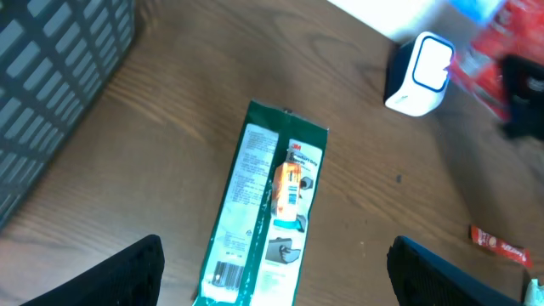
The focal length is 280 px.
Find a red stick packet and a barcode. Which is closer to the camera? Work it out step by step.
Red stick packet: pixel (486, 240), depth ≈ 52.5 cm
Barcode: pixel (227, 274), depth ≈ 35.5 cm
Depths: 35.5 < 52.5
Closer to the camera: barcode
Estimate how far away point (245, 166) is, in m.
0.399
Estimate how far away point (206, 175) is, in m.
0.386
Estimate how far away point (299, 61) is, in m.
0.475
